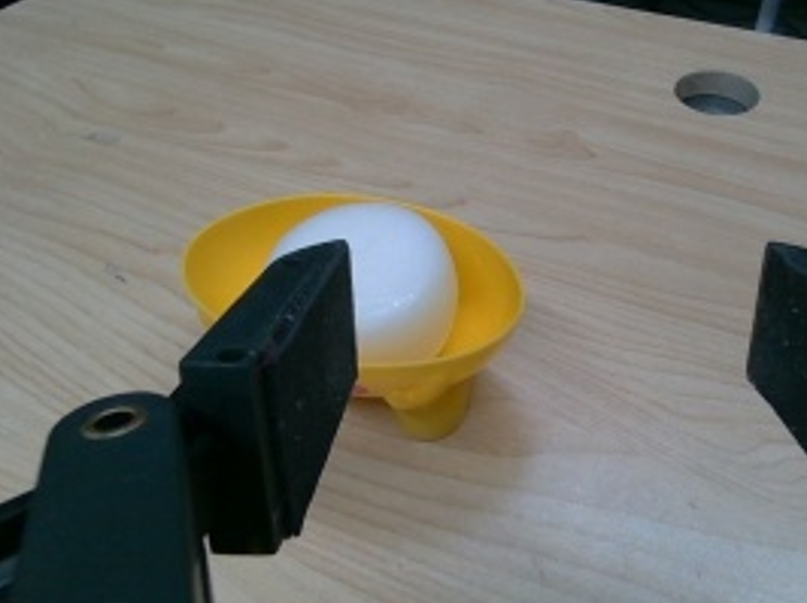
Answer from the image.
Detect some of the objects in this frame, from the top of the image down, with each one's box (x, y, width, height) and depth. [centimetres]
yellow egg cup: [182, 194, 343, 245]; 21.5 cm
white egg: [270, 203, 188, 161]; 21.6 cm

